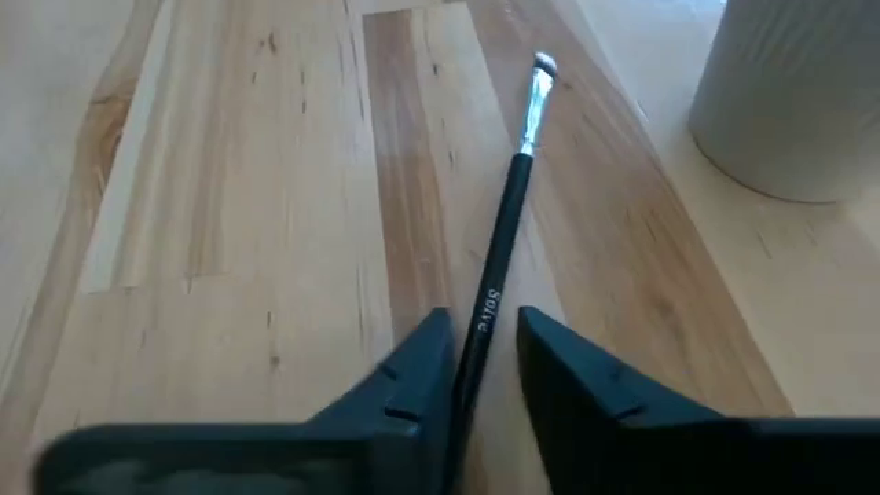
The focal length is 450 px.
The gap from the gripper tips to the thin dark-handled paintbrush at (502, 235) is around two centimetres.
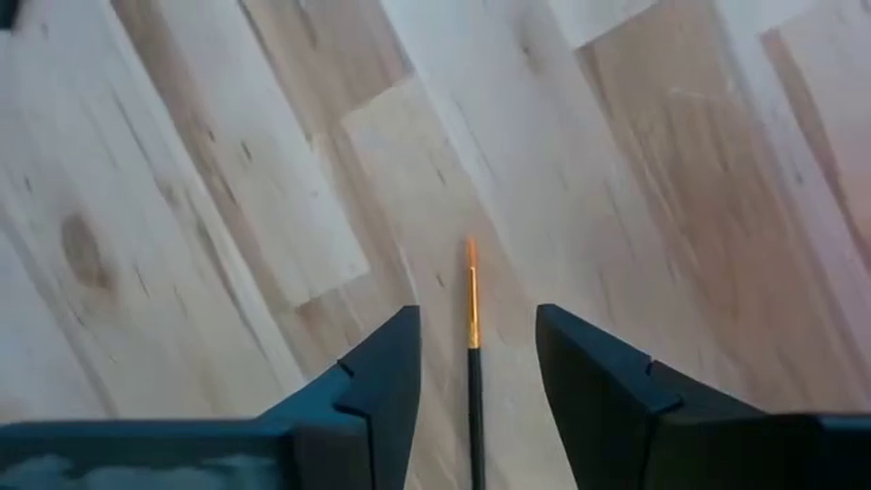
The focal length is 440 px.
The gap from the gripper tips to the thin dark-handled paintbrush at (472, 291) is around four centimetres.
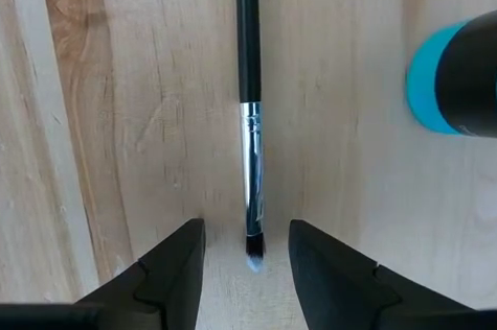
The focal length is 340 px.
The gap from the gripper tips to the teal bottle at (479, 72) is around eight centimetres.
